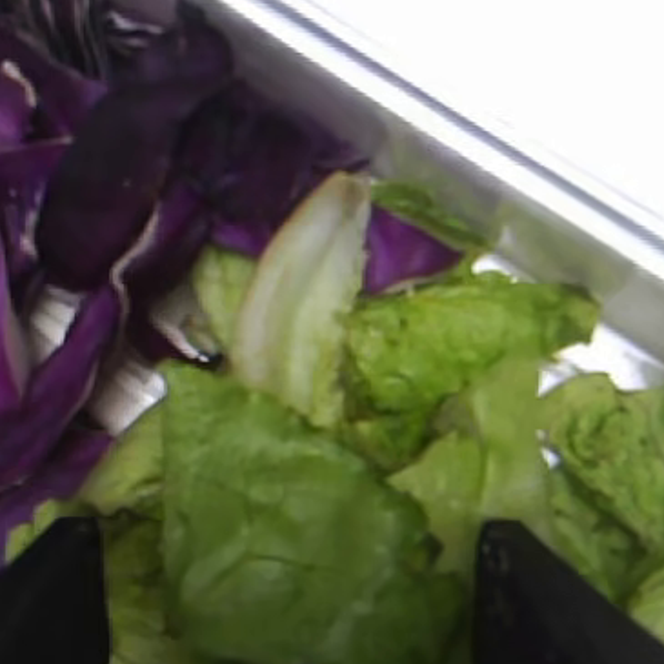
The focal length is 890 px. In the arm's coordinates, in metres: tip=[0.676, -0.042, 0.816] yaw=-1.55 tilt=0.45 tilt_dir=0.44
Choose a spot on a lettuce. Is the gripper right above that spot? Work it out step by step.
Lettuce: at (297, 544)
Going straight down, the gripper lands at: (290, 589)
Offset right in the picture ≈ 0.001 m
Offset up in the picture ≈ 0.006 m
Picture right, in the arm's axes = (cos(yaw), sin(yaw)) = (cos(-1.55), sin(-1.55)) = (0.021, -1.000)
Picture up, in the arm's axes = (-sin(yaw), cos(yaw)) = (1.000, 0.021)
Move = offset right × picture right + offset up × picture up = 0.001 × (0.021, -1.000) + 0.006 × (1.000, 0.021) = (0.006, -0.001) m
Goal = tip + move = (0.676, -0.042) + (0.006, -0.001) = (0.682, -0.043) m
Distance to move = √(0.006² + (-0.001)²) = 0.006 m
Lined up (within 0.02 m)? 0.006 < 0.02, so yes
